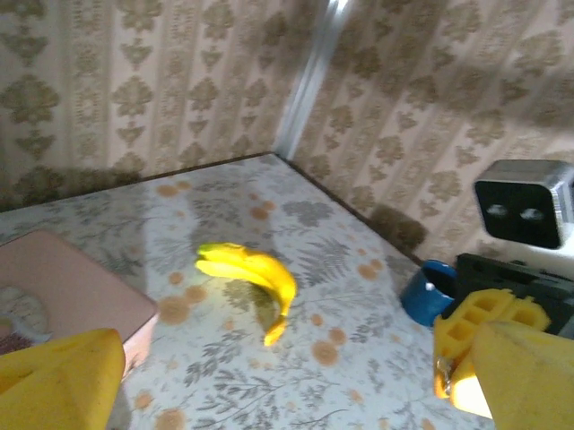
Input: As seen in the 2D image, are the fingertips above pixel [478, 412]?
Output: Yes.
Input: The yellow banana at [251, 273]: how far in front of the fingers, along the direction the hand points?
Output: 0.361 m.
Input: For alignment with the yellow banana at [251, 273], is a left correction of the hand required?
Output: Yes.
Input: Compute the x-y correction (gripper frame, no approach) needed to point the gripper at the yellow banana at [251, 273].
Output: Left: 0.060 m and down: 0.233 m.
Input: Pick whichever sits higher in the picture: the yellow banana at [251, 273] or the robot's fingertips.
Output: The yellow banana at [251, 273].
